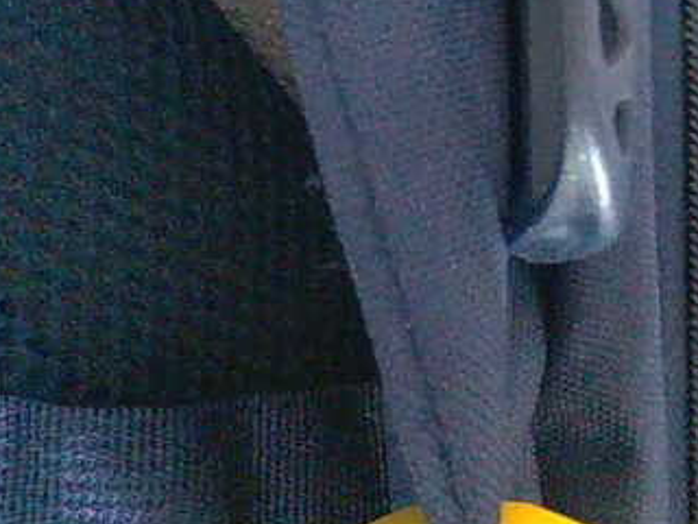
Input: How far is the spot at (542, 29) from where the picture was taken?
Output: 3.0 in.
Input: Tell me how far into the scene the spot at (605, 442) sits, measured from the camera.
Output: 3.8 in.
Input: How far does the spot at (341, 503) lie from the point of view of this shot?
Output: 5.2 in.
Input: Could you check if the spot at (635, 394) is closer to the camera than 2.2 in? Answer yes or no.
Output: No.
